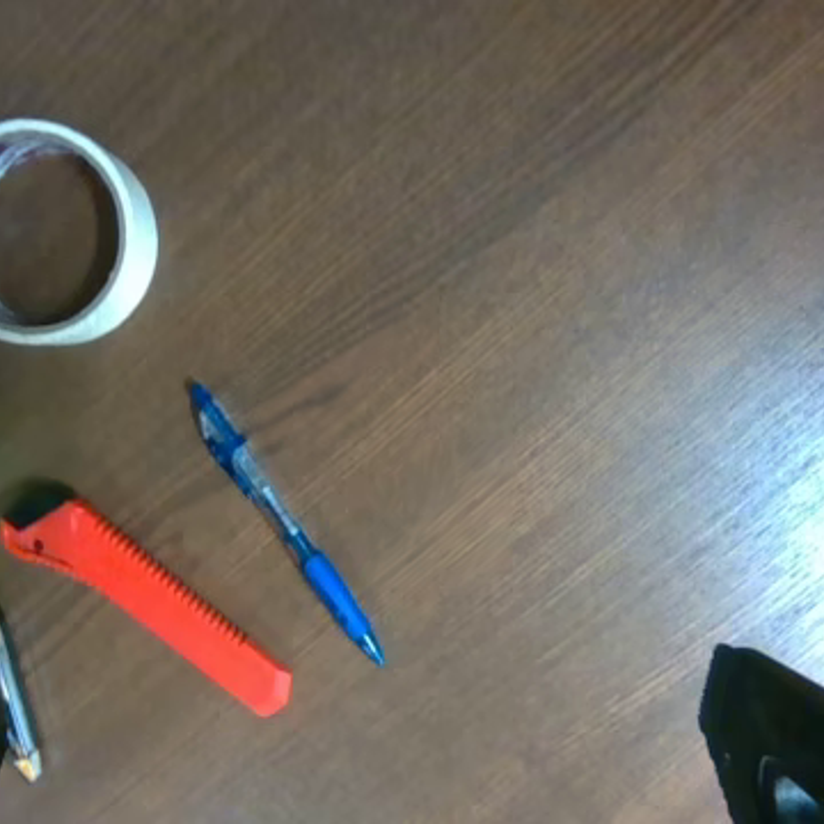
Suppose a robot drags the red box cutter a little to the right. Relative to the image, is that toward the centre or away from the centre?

toward the centre

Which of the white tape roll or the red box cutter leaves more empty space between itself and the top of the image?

the red box cutter

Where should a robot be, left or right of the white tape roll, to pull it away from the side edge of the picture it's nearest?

right

